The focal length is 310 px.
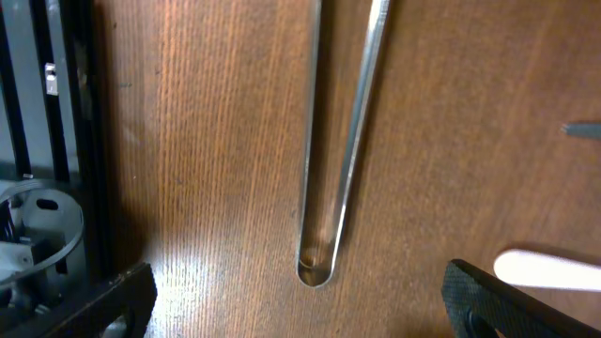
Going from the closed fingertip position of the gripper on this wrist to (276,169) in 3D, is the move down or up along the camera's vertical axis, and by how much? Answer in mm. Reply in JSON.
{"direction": "up", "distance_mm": 34}

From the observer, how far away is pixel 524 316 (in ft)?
0.206

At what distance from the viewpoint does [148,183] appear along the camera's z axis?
181mm

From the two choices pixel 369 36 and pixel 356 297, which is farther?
pixel 356 297

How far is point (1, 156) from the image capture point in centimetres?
15.2

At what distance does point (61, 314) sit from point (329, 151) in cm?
13.3

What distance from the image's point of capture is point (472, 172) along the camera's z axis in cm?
17.2

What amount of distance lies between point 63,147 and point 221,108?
8.4 cm

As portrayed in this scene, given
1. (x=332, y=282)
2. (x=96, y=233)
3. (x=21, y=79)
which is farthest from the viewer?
(x=332, y=282)

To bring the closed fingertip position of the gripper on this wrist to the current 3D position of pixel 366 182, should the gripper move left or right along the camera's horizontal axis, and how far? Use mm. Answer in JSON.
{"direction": "right", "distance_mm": 38}

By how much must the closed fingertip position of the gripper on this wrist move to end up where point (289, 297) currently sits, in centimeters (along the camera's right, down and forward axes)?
(-0.7, 5.1, 10.8)

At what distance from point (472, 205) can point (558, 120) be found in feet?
0.203

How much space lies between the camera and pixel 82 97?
156 mm

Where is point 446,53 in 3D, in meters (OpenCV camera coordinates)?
(0.073, -0.059, 0.153)

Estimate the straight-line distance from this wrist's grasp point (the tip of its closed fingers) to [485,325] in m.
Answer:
0.053

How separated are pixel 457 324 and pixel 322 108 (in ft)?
0.374

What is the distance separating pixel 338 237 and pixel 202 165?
0.301 feet

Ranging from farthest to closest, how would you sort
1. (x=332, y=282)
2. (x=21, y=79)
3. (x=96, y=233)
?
(x=332, y=282) > (x=96, y=233) > (x=21, y=79)

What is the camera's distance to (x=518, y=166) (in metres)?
0.170

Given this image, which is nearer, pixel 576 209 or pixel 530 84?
pixel 530 84

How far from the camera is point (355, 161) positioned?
17.2cm

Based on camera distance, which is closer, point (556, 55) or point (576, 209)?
point (556, 55)

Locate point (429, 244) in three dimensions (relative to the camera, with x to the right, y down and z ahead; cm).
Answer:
(7.9, 4.6, 18.7)

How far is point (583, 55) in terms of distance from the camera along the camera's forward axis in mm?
151

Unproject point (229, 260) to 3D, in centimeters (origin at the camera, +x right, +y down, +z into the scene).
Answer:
(-4.7, 5.8, 19.6)

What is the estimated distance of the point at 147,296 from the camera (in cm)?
9.2

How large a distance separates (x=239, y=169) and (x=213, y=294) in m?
0.092
